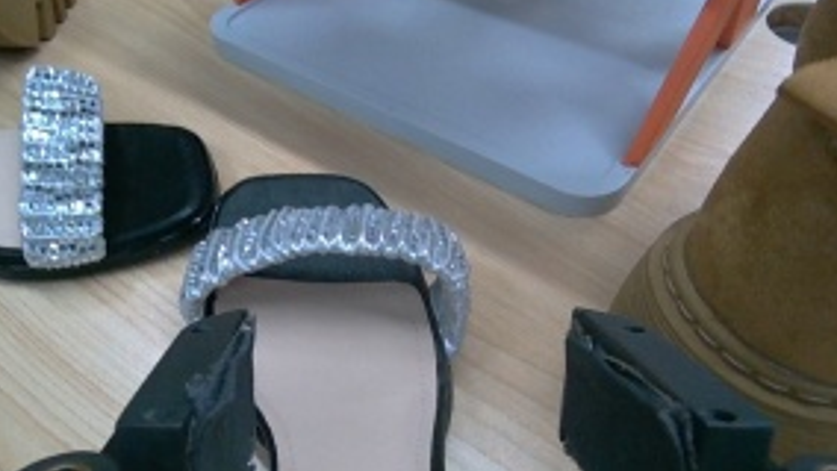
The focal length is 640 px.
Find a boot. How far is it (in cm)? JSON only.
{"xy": [809, 284], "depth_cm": 15.5}
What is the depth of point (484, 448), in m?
0.214
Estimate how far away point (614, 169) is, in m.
0.273
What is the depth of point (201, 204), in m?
0.265
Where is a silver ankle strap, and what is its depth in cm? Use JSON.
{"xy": [63, 125], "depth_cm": 25.4}
